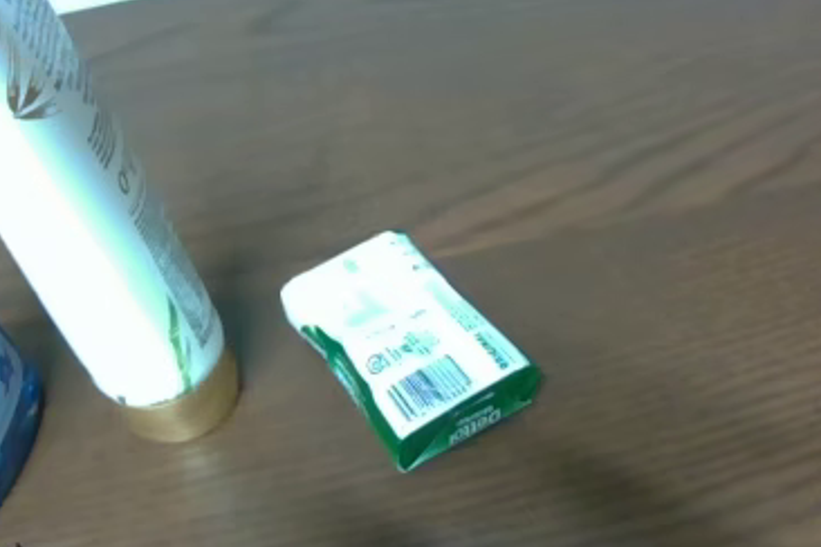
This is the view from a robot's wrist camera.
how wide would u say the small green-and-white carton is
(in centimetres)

5.2

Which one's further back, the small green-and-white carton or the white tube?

small green-and-white carton

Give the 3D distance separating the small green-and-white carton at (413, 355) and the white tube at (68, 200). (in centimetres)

11.5

